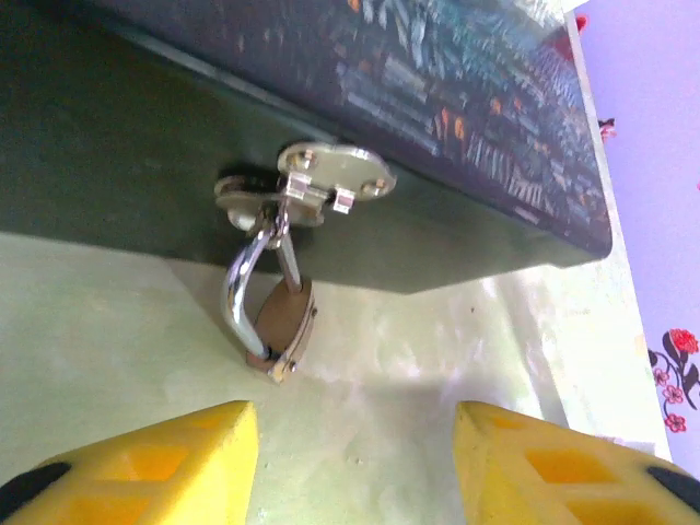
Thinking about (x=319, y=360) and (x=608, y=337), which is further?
(x=608, y=337)

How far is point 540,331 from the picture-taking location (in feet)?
0.946

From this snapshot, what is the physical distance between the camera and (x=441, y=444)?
19.4 cm

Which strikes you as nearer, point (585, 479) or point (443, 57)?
point (585, 479)

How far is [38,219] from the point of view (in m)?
0.096

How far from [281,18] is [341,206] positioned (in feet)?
0.104

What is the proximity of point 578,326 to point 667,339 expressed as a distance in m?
0.265

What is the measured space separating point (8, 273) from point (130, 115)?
67mm

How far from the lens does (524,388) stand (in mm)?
256

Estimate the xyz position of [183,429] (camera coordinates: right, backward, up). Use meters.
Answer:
(-0.028, -0.071, -0.028)

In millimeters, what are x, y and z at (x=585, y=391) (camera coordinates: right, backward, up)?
(177, -320, -97)

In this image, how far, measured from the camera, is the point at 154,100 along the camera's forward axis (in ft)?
0.192

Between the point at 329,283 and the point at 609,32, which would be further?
the point at 609,32

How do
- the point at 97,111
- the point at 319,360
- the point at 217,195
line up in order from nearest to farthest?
the point at 97,111 < the point at 217,195 < the point at 319,360

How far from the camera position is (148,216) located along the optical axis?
97mm

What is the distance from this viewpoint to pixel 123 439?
2.64 inches

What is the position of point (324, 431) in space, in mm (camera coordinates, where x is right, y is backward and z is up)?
(-9, -152, -60)

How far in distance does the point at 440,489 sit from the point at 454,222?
0.454 feet

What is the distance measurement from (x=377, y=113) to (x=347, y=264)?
7.3 cm

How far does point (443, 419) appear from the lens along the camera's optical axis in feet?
0.653

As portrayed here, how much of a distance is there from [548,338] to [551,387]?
33 mm

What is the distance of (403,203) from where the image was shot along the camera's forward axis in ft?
0.297

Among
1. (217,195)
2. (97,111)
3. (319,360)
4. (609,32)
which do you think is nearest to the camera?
(97,111)
